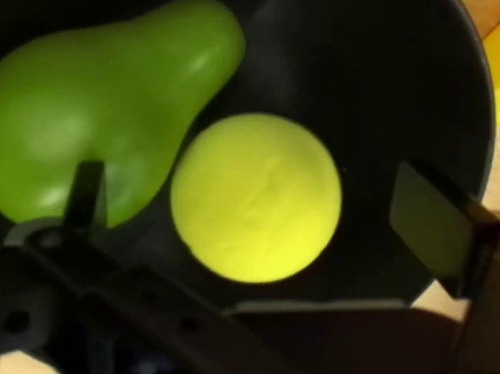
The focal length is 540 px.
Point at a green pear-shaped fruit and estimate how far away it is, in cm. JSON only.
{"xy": [98, 92], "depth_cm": 14.4}
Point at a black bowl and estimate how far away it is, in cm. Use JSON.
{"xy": [364, 65], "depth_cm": 17.7}
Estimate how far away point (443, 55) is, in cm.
15.1
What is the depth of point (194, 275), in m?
0.227
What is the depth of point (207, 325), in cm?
8.0
